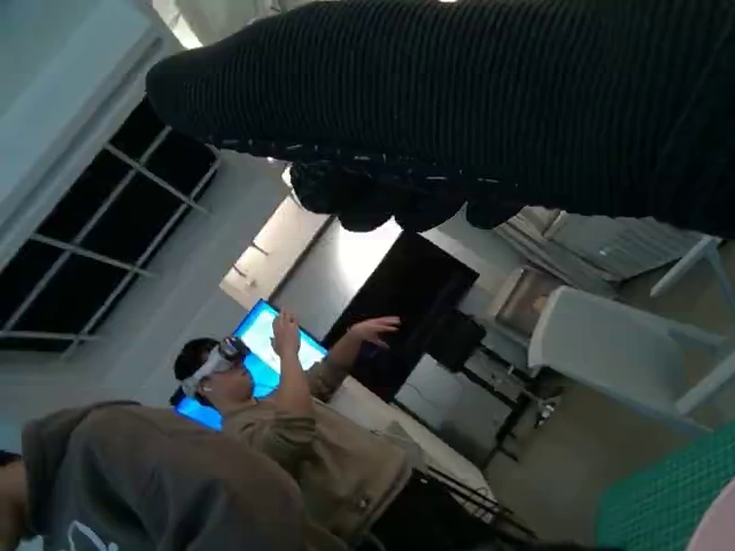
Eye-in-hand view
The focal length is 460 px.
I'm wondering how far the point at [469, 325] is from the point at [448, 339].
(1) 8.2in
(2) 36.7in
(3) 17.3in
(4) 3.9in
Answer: 1
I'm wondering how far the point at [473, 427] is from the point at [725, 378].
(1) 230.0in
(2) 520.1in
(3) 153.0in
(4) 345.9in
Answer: 3
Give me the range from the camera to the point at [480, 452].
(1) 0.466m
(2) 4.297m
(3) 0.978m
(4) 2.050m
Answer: 2
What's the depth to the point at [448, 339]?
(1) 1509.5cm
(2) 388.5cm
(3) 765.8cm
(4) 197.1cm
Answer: 2
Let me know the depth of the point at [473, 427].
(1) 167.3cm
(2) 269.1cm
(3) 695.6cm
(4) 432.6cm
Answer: 4
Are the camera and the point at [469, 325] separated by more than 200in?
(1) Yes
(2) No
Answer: 2
